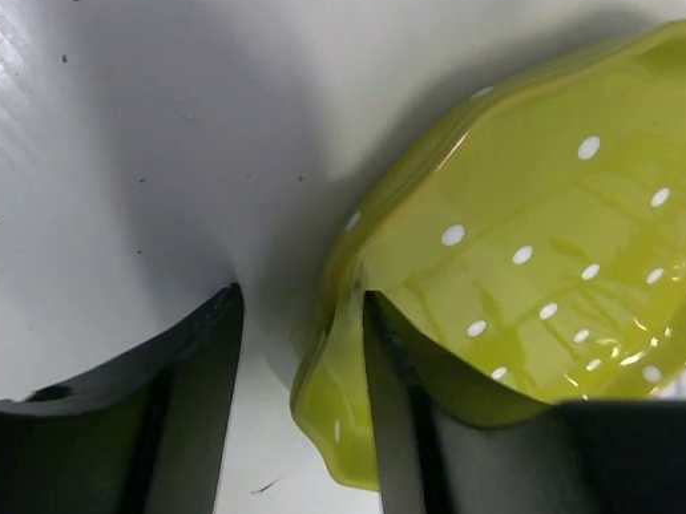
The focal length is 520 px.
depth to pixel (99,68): 0.102 metres
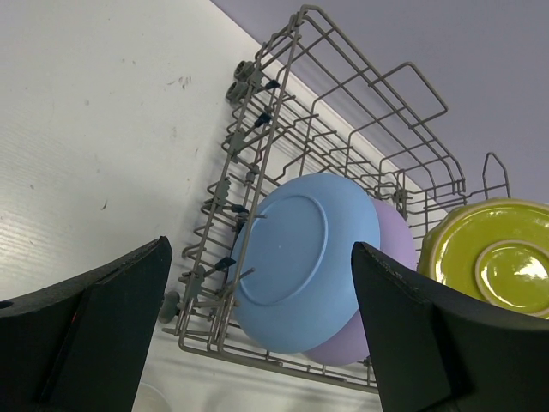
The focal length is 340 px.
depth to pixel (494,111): 0.631 metres
